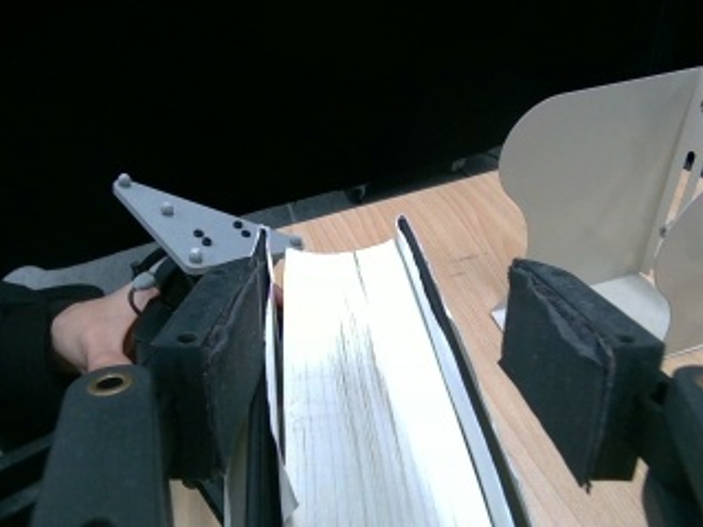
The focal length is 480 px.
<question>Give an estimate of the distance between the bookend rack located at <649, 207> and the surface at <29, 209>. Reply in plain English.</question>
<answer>A straight line from the bookend rack located at <649, 207> to the surface at <29, 209> would be 126.0 cm long.</answer>
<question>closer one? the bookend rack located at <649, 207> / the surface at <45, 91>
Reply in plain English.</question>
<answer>Of the two, the bookend rack located at <649, 207> and the surface at <45, 91>, the one nearest the camera is the bookend rack located at <649, 207>.</answer>
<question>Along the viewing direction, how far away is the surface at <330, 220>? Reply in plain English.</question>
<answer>The surface at <330, 220> sits 56.7 cm from the camera.</answer>
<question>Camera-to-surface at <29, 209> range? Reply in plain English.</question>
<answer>The scene depth at the surface at <29, 209> is 112.7 cm.</answer>
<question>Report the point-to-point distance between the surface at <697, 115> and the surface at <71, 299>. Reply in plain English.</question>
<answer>Straight-line distance, the surface at <697, 115> to the surface at <71, 299>: 42.4 cm.</answer>
